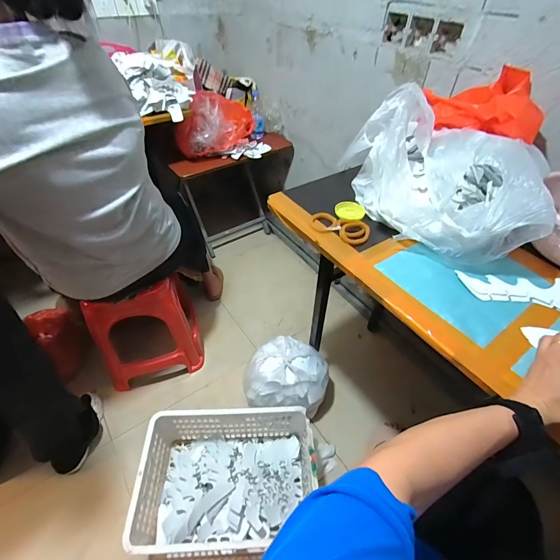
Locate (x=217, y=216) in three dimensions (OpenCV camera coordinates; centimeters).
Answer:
(-40.8, -40.2, 203.3)

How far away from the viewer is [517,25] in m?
0.744

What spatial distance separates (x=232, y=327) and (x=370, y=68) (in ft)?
3.636

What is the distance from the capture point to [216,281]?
4.968ft

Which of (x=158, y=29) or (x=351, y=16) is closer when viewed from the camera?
(x=351, y=16)

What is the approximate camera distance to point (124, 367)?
1097 mm

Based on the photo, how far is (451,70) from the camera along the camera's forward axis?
0.894 m

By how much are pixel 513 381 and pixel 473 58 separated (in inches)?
33.29

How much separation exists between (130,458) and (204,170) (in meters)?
1.157

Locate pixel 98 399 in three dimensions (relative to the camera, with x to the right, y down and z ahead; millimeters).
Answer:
(-665, 440, 1126)

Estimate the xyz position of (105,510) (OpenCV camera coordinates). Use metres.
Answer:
(-0.532, 0.702, 0.926)

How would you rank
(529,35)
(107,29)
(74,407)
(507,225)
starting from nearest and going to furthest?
1. (507,225)
2. (529,35)
3. (74,407)
4. (107,29)

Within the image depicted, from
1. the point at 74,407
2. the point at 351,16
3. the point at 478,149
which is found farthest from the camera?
the point at 351,16

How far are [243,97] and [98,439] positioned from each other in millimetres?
1596

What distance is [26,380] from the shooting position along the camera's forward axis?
0.773 m

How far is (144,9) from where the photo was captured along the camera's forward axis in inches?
54.88

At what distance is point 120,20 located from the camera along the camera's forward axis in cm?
138.0

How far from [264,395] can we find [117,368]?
0.535 metres

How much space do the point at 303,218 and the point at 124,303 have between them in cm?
61.5

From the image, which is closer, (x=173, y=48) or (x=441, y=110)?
(x=441, y=110)

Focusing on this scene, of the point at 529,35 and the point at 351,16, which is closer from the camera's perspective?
the point at 529,35

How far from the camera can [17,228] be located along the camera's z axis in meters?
0.645

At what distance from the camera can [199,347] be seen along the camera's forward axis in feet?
4.016
